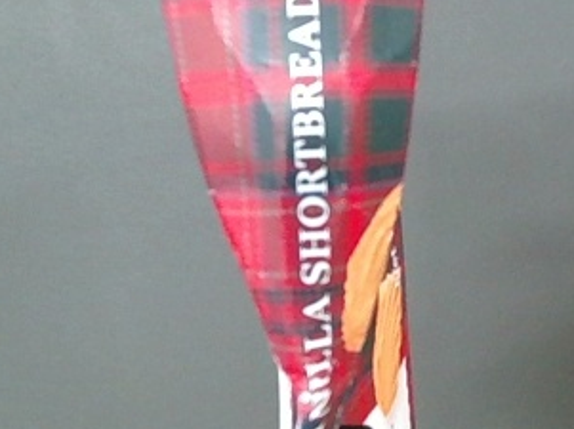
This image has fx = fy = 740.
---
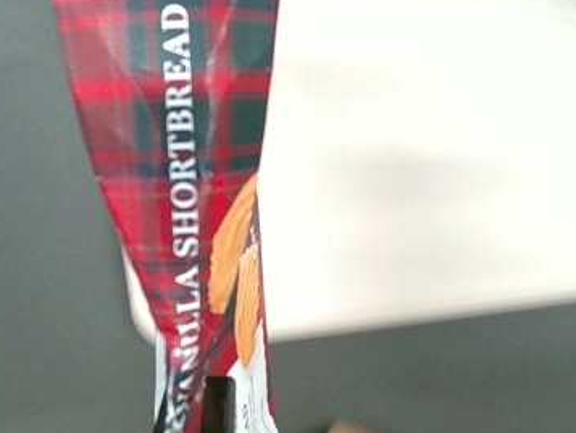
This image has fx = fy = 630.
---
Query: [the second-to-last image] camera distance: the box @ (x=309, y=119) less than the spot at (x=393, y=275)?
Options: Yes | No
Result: Yes
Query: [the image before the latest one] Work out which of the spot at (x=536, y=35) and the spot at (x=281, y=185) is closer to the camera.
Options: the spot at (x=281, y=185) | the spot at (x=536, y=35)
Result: the spot at (x=281, y=185)
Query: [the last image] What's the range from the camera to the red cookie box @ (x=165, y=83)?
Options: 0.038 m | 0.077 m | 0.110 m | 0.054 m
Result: 0.110 m
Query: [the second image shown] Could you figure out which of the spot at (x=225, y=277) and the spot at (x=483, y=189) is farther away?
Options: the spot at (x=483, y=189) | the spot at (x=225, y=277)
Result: the spot at (x=483, y=189)
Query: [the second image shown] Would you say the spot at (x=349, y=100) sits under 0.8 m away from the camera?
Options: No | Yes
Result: Yes
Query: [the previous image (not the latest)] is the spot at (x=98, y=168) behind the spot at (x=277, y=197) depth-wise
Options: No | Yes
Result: Yes
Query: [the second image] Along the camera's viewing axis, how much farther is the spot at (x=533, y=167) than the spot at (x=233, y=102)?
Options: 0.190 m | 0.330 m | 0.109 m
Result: 0.330 m
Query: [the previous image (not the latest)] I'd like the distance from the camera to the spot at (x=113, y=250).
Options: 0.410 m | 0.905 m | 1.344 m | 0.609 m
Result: 0.609 m
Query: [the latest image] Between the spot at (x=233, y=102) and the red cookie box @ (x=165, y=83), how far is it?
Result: 0.013 m
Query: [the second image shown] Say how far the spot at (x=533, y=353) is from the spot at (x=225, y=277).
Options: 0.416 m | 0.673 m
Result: 0.416 m
